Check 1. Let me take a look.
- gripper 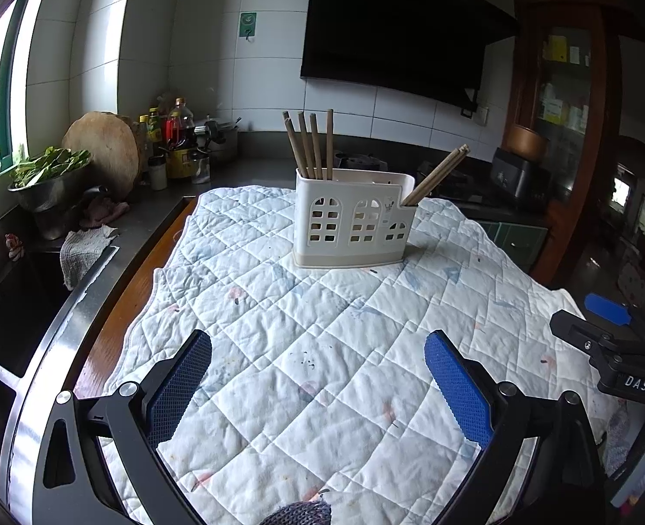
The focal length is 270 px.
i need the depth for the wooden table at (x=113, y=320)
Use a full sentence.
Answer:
In camera coordinates, the wooden table at (x=113, y=320) has a depth of 28.5 centimeters.
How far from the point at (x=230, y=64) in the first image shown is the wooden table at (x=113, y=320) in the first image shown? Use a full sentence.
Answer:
As the crow flies, the wooden table at (x=113, y=320) in the first image shown to the point at (x=230, y=64) in the first image shown is 112.2 centimeters.
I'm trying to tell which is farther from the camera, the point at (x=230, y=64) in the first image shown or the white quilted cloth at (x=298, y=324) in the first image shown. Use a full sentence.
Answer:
Between the point at (x=230, y=64) in the first image shown and the white quilted cloth at (x=298, y=324) in the first image shown, the greater distance from the camera belongs to the point at (x=230, y=64) in the first image shown.
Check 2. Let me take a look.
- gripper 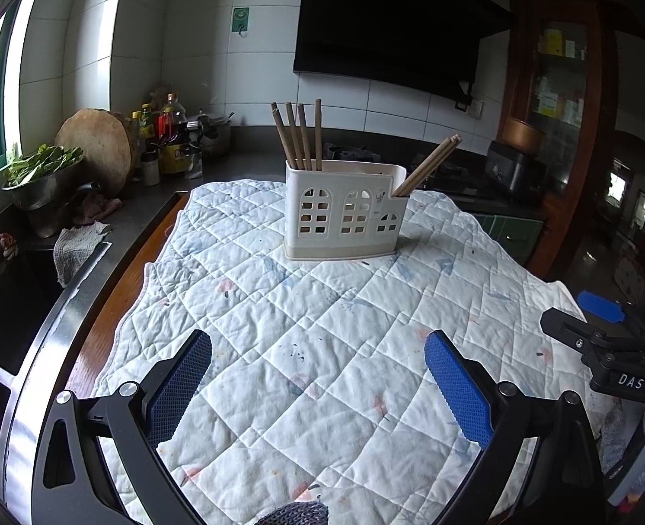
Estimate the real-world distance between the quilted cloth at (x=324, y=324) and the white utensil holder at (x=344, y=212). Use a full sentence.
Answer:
The vector from the quilted cloth at (x=324, y=324) to the white utensil holder at (x=344, y=212) has a length of 16.2 centimeters.
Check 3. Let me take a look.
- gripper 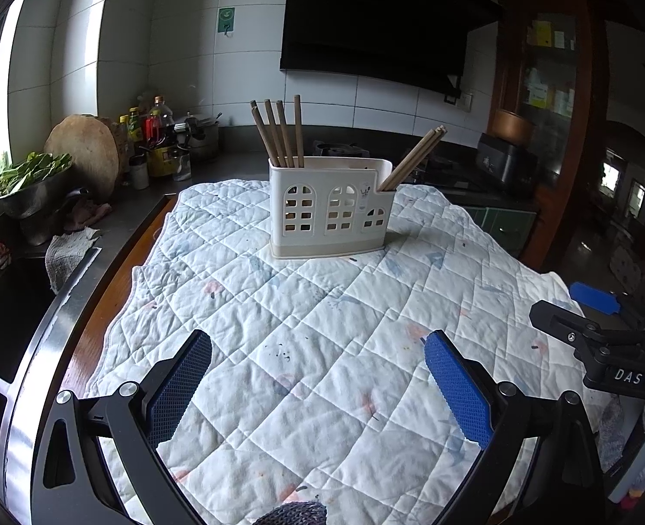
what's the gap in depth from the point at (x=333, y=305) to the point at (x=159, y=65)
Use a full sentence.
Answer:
The depth gap between the point at (x=333, y=305) and the farther point at (x=159, y=65) is 44.8 centimeters.
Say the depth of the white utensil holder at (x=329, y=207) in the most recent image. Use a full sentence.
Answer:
Seen from the camera, the white utensil holder at (x=329, y=207) in the most recent image lies at a depth of 37.1 centimeters.
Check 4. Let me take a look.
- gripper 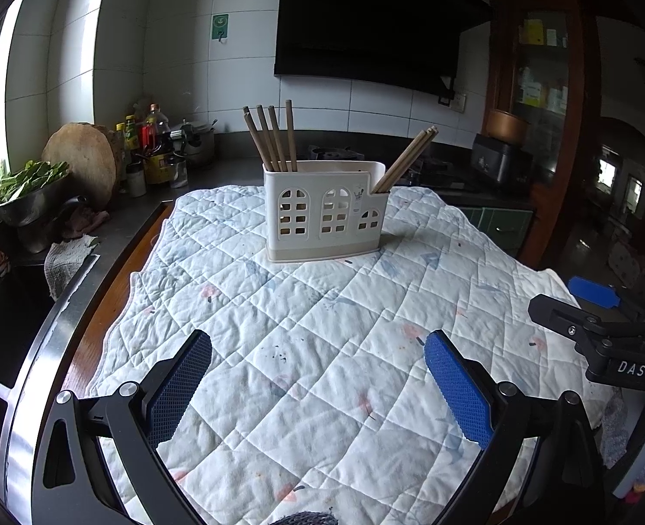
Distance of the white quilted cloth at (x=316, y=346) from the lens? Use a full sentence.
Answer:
The white quilted cloth at (x=316, y=346) has a depth from the camera of 28.1 centimeters.
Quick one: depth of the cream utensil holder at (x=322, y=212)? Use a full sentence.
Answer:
Looking through the camera, the cream utensil holder at (x=322, y=212) is about 37.7 centimeters away.
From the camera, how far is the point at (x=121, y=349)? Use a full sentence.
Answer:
The point at (x=121, y=349) appears at a camera distance of 23.7 centimeters.
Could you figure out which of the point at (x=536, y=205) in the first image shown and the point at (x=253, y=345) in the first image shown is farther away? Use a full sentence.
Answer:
Between the point at (x=536, y=205) in the first image shown and the point at (x=253, y=345) in the first image shown, the object deeper in the scene is the point at (x=536, y=205) in the first image shown.
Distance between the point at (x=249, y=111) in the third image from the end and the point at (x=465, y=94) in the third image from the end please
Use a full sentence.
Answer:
Measured in 3D, the distance from the point at (x=249, y=111) in the third image from the end to the point at (x=465, y=94) in the third image from the end is 106.2 centimeters.
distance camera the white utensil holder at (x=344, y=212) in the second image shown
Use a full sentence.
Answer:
The distance from the camera to the white utensil holder at (x=344, y=212) in the second image shown comes out to 37.6 centimeters.
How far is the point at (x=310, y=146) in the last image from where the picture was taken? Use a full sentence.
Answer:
The point at (x=310, y=146) in the last image lies at roughly 102.1 centimeters from the camera.
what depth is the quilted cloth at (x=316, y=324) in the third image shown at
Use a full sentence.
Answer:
Judging by eye, the quilted cloth at (x=316, y=324) in the third image shown is 30.3 centimeters from the camera.
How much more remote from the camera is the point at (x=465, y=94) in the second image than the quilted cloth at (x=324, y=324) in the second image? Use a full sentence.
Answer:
The front-to-back separation from the quilted cloth at (x=324, y=324) in the second image back to the point at (x=465, y=94) in the second image is 69.7 centimeters.
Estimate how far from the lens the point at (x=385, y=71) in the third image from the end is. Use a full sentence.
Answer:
Measured from the camera, the point at (x=385, y=71) in the third image from the end is 92.7 centimeters away.
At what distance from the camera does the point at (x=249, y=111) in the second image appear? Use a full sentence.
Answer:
Measured from the camera, the point at (x=249, y=111) in the second image is 102.3 centimeters away.
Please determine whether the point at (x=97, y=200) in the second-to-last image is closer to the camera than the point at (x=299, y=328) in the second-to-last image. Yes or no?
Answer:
No.
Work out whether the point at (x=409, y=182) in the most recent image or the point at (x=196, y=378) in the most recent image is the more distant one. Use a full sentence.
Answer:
For the point at (x=409, y=182) in the most recent image versus the point at (x=196, y=378) in the most recent image, the deeper object is the point at (x=409, y=182) in the most recent image.
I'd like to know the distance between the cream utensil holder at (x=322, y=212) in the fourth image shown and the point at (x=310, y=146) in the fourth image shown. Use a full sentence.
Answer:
The cream utensil holder at (x=322, y=212) in the fourth image shown and the point at (x=310, y=146) in the fourth image shown sit about 76.0 centimeters from each other.
